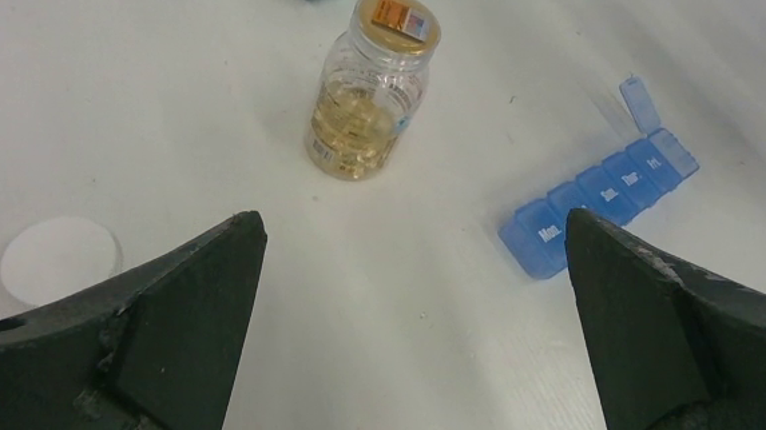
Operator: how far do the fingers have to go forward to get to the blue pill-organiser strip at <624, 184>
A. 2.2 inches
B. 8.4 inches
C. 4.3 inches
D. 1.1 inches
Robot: C
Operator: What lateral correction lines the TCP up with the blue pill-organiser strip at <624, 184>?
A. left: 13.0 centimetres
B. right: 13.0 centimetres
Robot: B
